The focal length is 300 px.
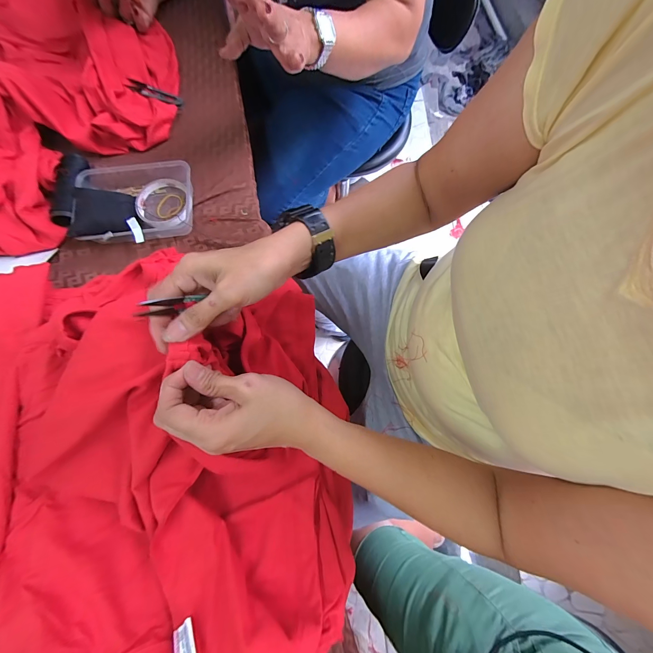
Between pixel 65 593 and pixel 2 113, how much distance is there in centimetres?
63.5

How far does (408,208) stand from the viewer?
1.090ft

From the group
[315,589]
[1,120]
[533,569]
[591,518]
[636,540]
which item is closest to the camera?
[636,540]

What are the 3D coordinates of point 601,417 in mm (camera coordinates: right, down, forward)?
(173, 57, 187)

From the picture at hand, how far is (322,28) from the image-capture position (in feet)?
1.21

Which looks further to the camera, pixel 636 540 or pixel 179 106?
pixel 179 106

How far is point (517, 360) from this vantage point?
23.7 cm

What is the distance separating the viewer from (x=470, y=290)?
0.912 ft

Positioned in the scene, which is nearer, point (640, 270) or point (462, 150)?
point (640, 270)

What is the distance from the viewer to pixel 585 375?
196 millimetres

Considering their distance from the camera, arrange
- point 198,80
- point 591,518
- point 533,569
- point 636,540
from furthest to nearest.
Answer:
1. point 198,80
2. point 533,569
3. point 591,518
4. point 636,540

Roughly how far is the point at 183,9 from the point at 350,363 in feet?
2.50

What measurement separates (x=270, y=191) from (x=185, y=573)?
657 mm

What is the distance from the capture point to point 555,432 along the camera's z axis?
8.39 inches

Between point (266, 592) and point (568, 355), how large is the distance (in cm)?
35.0

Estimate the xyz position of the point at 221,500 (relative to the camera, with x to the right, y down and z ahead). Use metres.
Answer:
(-0.119, 0.198, 0.338)

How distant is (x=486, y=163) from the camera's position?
0.26m

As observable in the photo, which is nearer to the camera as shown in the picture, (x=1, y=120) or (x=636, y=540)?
(x=636, y=540)

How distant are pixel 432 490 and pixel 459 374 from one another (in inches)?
4.95

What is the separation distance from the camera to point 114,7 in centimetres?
50.0

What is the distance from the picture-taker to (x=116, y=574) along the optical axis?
30.1 cm

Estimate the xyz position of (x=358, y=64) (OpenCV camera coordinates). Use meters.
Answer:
(0.047, -0.387, 0.439)

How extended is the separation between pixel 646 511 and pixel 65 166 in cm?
75.7
